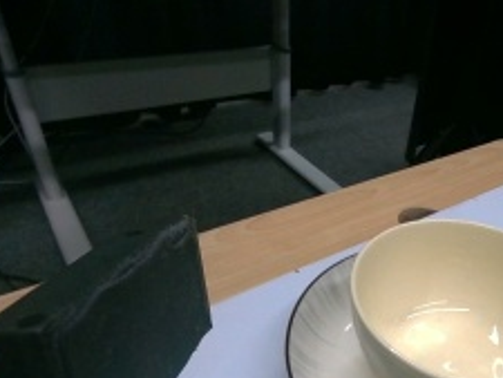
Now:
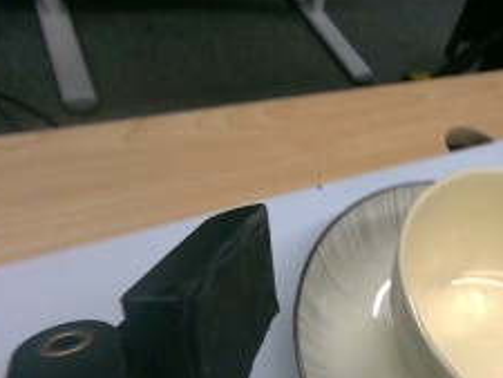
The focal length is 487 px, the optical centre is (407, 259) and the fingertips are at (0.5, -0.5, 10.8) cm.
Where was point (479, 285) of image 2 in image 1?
[432, 314]
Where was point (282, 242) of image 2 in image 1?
[271, 317]
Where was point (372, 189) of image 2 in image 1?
[336, 260]
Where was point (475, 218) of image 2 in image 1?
[413, 260]
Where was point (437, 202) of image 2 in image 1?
[379, 250]
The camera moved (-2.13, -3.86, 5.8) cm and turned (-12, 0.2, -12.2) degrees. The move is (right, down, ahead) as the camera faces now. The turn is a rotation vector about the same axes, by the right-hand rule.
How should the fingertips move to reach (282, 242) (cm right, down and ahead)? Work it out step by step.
In image 1: (271, 317)
Lens distortion: small
With the camera's turn undone = (271, 317) rotated by (12, -0.2, 12.2) degrees = (270, 185)
Parallax in y = 185 - 242 = -57 px
Pixels from centre = 185 - 259 = -74 px
Depth = (focal length · move down - pixels from centre · move ahead) / parallax = (487 · (-3.86) - (-74) · 5.8) / (-57) = (-1879.82 - (-429.2)) / (-57) = -1450.62 / (-57) = 25.4 cm
Right of the camera = (x - centre x) · depth / focal length = (282 - 407) · 25.4 / 487 = -6.5 cm
Down from the camera = (y - centre y) · depth / focal length = (242 - 259) · 25.4 / 487 = -0.9 cm
Offset = (right, down, depth) - fingertips = (-6.5, -0.9, 25.4) - (0.5, -0.5, 10.8) = (-7.0, -0.4, 14.6) cm
Is that point where the fingertips would close? no
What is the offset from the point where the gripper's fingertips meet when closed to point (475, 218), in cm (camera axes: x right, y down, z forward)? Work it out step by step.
In image 1: (413, 260)
Lens distortion: small
With the camera's turn undone = (413, 260) rotated by (12, -0.2, 12.2) degrees = (422, 158)
Parallax in y = 158 - 218 = -60 px
Pixels from centre = 158 - 259 = -101 px
Depth = (focal length · move down - pixels from centre · move ahead) / parallax = (487 · (-3.86) - (-101) · 5.8) / (-60) = (-1879.82 - (-585.8)) / (-60) = -1294.02 / (-60) = 21.6 cm
Right of the camera = (x - centre x) · depth / focal length = (475 - 407) · 21.6 / 487 = 3.0 cm
Down from the camera = (y - centre y) · depth / focal length = (218 - 259) · 21.6 / 487 = -1.8 cm
Offset = (right, down, depth) - fingertips = (3.0, -1.8, 21.6) - (0.5, -0.5, 10.8) = (2.5, -1.3, 10.8) cm
Is that point where the fingertips would close? no
